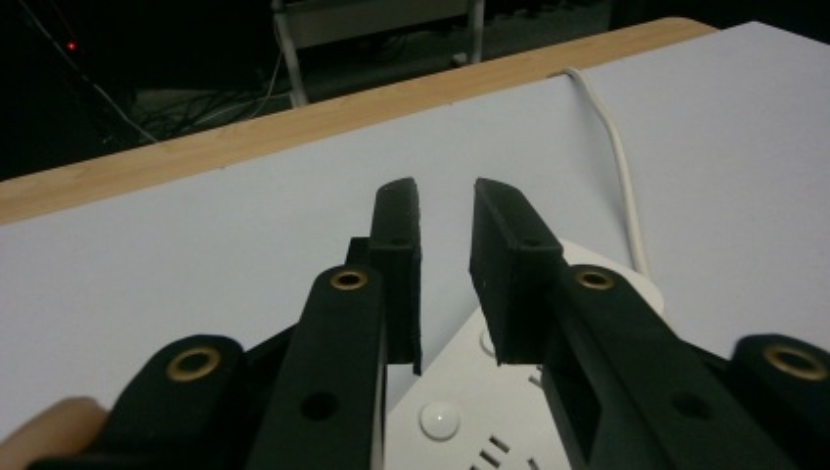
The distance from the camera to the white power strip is 6.4 inches.
